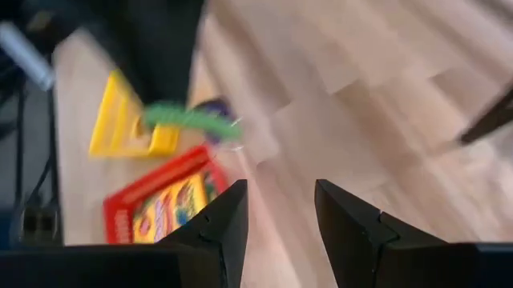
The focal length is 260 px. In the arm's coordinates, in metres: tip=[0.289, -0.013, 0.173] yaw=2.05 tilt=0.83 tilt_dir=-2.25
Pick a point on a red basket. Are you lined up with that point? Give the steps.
Red basket: pixel (195, 161)
Spot straight below the gripper: (343, 224)
Gap right in the picture ~ -0.154 m
Gap up in the picture ~ 0.071 m
Picture right, in the arm's axes = (cos(yaw), sin(yaw)) = (cos(2.05), sin(2.05)) = (-0.461, 0.887)
Picture up, in the arm's axes = (-sin(yaw), cos(yaw)) = (-0.887, -0.461)
Move = gap right * picture right + gap up * picture up = -0.154 * (-0.461, 0.887) + 0.071 * (-0.887, -0.461) = (0.008, -0.169) m
New position = tip + move = (0.289, -0.013) + (0.008, -0.169) = (0.297, -0.182) m
Distance to move = sqrt(0.008**2 + (-0.169)**2) = 0.169 m
Lined up (within 0.02 m)? 0.169 >= 0.02, so no
